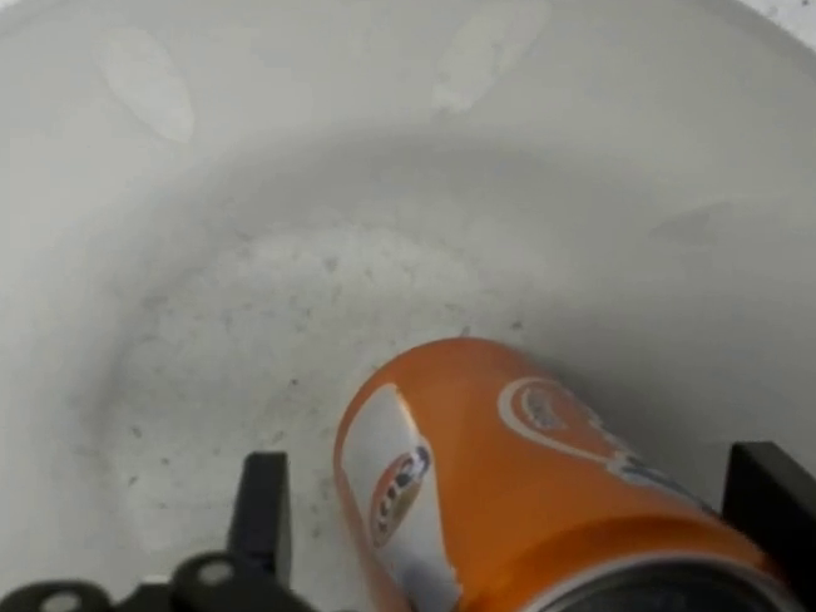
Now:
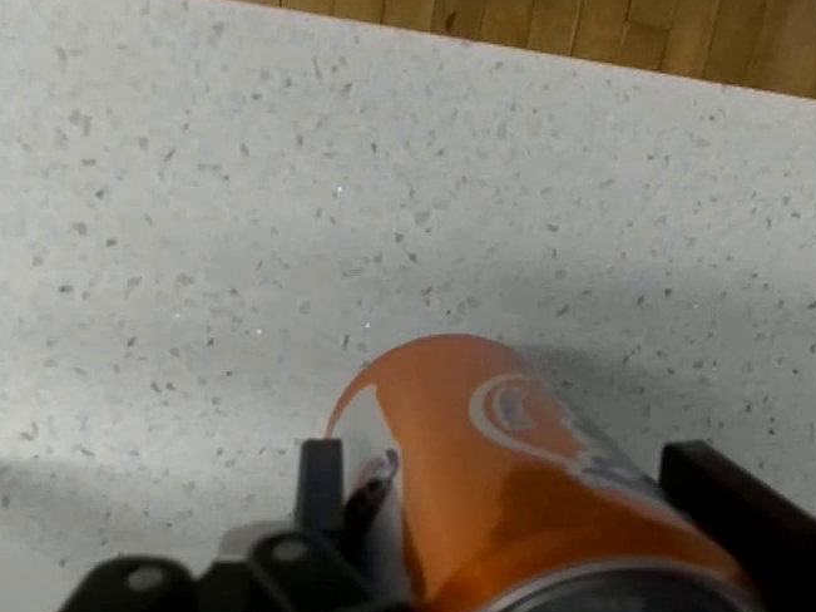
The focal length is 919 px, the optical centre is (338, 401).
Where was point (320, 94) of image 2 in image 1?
out of view
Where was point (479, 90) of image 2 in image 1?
out of view
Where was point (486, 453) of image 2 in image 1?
moved
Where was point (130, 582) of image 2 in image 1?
on the gripper
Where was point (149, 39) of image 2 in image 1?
out of view
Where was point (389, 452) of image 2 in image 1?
moved
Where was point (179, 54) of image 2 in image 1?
out of view
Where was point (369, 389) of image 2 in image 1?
moved
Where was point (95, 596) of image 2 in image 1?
on the gripper
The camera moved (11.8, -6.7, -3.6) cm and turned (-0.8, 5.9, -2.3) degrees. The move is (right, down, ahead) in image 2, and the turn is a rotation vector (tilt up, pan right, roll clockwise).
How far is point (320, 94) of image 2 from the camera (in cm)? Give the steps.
In image 1: out of view, so can't triangulate
Depth ~ 22.4 cm
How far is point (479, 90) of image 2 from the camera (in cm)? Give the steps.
In image 1: out of view, so can't triangulate
Depth ~ 23.0 cm
